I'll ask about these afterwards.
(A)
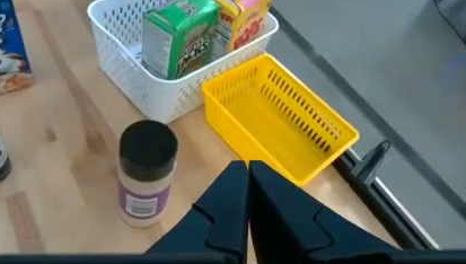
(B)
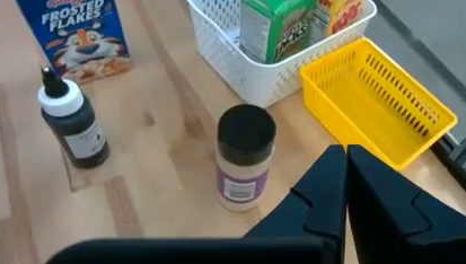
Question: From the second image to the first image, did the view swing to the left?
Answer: no

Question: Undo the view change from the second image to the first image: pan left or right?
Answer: left

